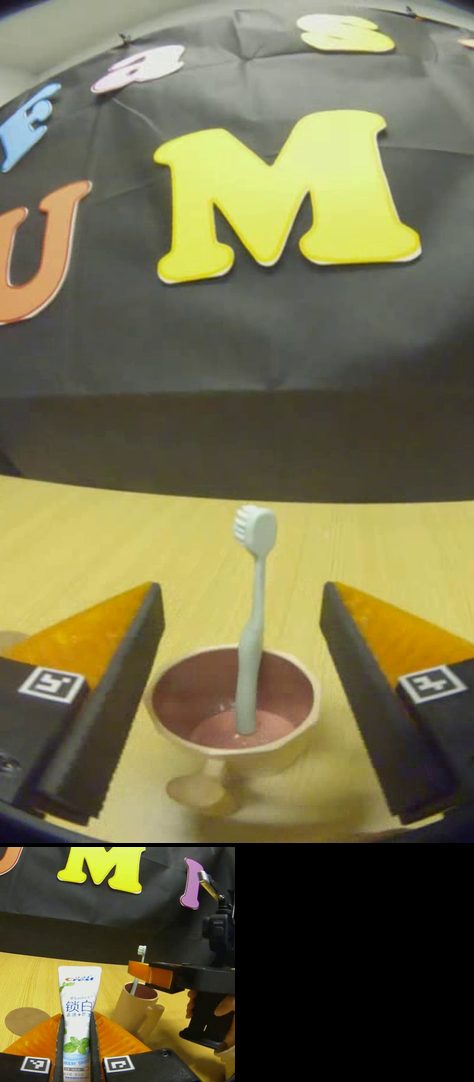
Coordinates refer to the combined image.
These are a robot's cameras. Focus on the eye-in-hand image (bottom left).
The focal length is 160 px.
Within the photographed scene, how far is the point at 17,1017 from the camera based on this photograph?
9.31 inches

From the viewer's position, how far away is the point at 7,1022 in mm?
217

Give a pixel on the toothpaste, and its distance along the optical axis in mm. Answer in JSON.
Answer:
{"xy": [78, 1012], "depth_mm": 135}

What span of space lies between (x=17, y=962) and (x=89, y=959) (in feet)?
0.90

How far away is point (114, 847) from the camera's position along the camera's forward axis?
0.48 meters

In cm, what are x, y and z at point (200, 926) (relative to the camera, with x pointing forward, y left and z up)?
(74.8, -44.6, 20.6)

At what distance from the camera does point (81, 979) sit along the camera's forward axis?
15.2cm

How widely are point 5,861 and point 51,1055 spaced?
64.4cm

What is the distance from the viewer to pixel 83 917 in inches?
21.53

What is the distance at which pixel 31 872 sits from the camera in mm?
412

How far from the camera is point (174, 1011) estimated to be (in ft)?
1.32

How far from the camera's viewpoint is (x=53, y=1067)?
0.07m

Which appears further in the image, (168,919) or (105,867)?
(168,919)

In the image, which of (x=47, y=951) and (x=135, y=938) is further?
(x=135, y=938)

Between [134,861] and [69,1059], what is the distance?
27.54 inches

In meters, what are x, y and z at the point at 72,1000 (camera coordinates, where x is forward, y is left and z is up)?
(0.140, 0.040, -0.038)

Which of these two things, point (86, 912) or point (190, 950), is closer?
point (86, 912)

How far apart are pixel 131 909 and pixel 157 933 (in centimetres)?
16.9
